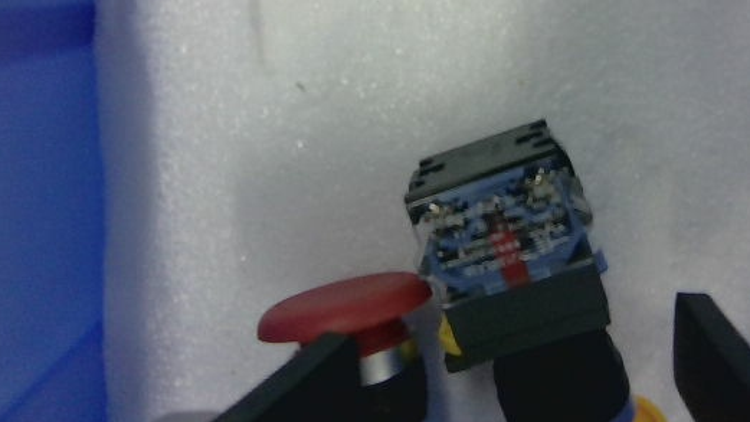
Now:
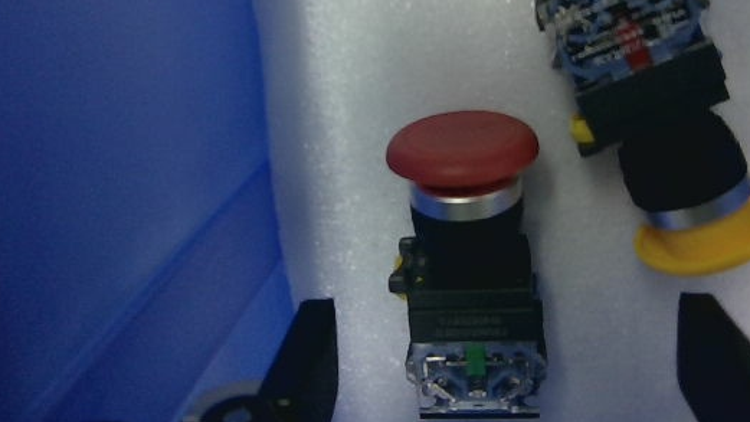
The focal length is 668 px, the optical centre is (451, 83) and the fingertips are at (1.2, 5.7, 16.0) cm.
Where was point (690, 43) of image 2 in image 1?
[570, 261]
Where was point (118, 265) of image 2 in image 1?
out of view
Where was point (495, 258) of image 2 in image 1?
out of view
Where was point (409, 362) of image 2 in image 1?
out of view
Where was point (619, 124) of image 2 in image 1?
[491, 342]
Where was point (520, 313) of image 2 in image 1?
out of view
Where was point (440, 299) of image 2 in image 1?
out of view
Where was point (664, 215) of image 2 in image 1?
out of view
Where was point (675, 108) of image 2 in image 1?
[552, 330]
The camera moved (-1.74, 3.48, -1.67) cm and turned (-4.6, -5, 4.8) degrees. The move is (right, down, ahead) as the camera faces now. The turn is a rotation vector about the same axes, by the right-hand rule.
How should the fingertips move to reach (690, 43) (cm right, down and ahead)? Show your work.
Same point in image 1: (570, 261)
Lens distortion: small
Corrected for the turn = (570, 261) rotated by (4.6, 5, -4.8) degrees = (641, 195)
Disparity in y = 195 - 43 = 152 px
Pixels from centre = 195 - 83 = 112 px
Depth = (focal length * move down - pixels from centre * move ahead) / disparity = (668 * 3.48 - 112 * (-1.67)) / 152 = (2324.64 - (-187.04)) / 152 = 2511.68 / 152 = 16.5 cm
Right of the camera = (x - centre x) * depth / focal length = (690 - 451) * 16.5 / 668 = 5.9 cm
Down from the camera = (y - centre y) * depth / focal length = (43 - 83) * 16.5 / 668 = -1.0 cm
From the fingertips = (right, down, depth) - fingertips = (5.9, -1.0, 16.5) - (1.2, 5.7, 16.0) = (4.7, -6.7, 0.5) cm
Between the fingers? no
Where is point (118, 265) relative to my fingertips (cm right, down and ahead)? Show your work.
Same point in image 1: out of view, so can't triangulate
Estimated depth ≈ 14.2 cm
Right of the camera = (x - centre x) * depth / focal length = (118 - 451) * 14.2 / 668 = -7.1 cm
Down from the camera = (y - centre y) * depth / focal length = (265 - 83) * 14.2 / 668 = 3.9 cm
From the fingertips = (right, down, depth) - fingertips = (-7.1, 3.9, 14.2) - (1.2, 5.7, 16.0) = (-8.3, -1.8, -1.8) cm
Between the fingers? no
